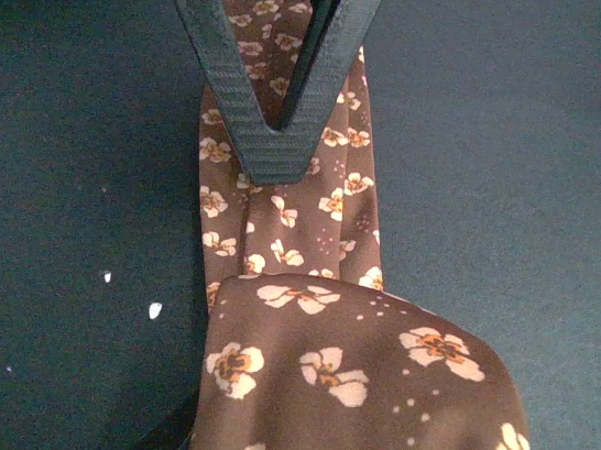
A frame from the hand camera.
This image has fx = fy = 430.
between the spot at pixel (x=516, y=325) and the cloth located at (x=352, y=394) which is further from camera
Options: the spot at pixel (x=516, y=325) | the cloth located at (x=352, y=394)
the spot at pixel (x=516, y=325)
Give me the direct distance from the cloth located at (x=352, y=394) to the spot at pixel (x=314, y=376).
0.7 centimeters
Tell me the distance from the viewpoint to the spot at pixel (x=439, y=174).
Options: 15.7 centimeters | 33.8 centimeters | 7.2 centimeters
15.7 centimeters
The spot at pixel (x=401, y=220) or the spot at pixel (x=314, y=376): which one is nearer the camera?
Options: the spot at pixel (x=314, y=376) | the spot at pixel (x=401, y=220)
the spot at pixel (x=314, y=376)
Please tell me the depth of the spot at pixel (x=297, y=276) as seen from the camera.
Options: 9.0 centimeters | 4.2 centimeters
9.0 centimeters
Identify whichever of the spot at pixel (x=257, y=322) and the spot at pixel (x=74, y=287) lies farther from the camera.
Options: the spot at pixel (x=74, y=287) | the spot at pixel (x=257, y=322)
the spot at pixel (x=74, y=287)
